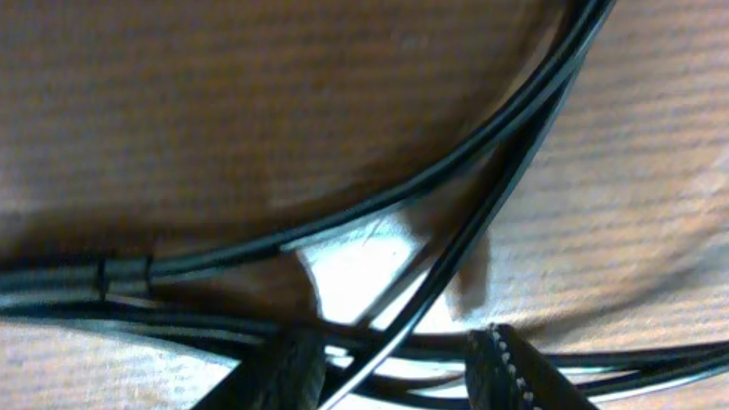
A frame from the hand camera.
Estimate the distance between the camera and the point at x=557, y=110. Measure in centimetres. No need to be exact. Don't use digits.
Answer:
Eight centimetres.
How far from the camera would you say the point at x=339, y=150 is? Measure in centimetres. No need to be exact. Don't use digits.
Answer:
Eight centimetres.
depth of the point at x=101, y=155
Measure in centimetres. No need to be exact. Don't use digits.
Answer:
Eight centimetres.
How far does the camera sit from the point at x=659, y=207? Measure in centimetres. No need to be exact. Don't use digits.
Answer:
Ten centimetres.
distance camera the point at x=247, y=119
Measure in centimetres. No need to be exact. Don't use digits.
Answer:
Eight centimetres.
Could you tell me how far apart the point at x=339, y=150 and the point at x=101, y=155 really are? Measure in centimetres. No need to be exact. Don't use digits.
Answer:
Four centimetres.
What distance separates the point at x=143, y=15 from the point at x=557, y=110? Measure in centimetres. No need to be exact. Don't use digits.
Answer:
Seven centimetres.
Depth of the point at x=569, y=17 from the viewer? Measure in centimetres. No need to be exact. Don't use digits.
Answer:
Eight centimetres.
